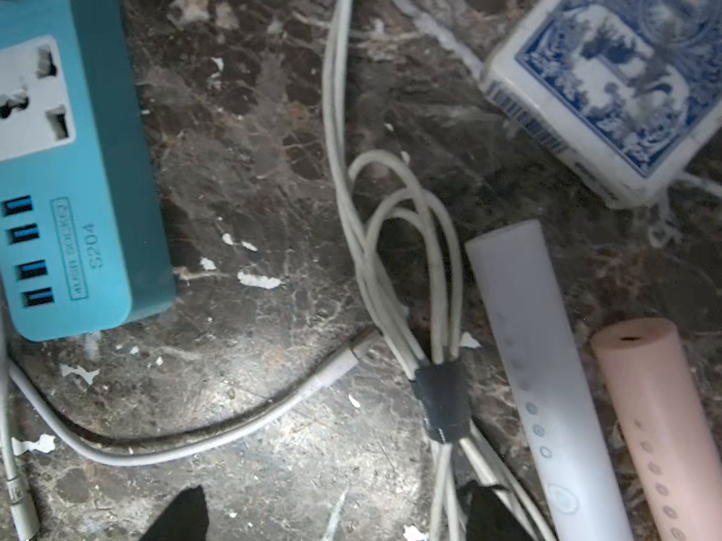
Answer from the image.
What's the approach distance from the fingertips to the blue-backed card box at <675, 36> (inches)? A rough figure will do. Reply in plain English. The along-axis distance from the fingertips to the blue-backed card box at <675, 36> works out to 3 in.
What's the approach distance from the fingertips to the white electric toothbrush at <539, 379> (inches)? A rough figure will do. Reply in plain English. The along-axis distance from the fingertips to the white electric toothbrush at <539, 379> works out to 2 in.
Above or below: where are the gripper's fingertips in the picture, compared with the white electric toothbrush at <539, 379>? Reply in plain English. The gripper's fingertips appear below the white electric toothbrush at <539, 379> in the picture.
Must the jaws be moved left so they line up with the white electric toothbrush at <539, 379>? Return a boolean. false
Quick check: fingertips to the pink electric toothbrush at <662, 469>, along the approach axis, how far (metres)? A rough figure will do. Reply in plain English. The approach-axis offset between the TCP and the pink electric toothbrush at <662, 469> is 0.03 m.
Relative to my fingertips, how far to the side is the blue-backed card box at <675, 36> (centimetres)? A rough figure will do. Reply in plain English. The lateral offset of the blue-backed card box at <675, 36> from the gripper fingertips is 10 cm right.
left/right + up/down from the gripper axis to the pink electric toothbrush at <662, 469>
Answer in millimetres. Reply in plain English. The in-plane displacement from the gripper axis to the pink electric toothbrush at <662, 469> amounts to 109 mm right and 29 mm down.
